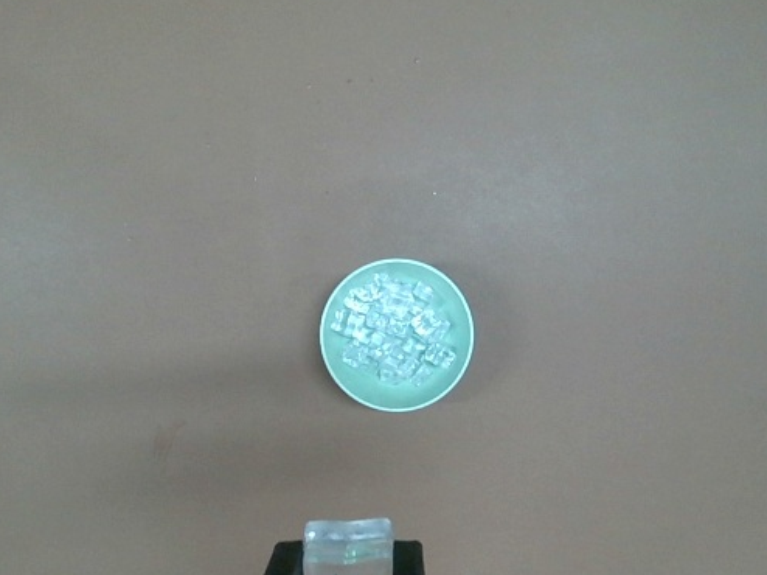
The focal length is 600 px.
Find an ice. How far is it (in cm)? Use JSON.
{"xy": [347, 554], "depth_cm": 14.4}
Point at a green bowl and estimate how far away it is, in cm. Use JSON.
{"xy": [392, 398], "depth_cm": 55.3}
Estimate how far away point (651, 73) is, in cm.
53.9
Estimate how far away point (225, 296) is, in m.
0.578
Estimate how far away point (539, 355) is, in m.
0.578
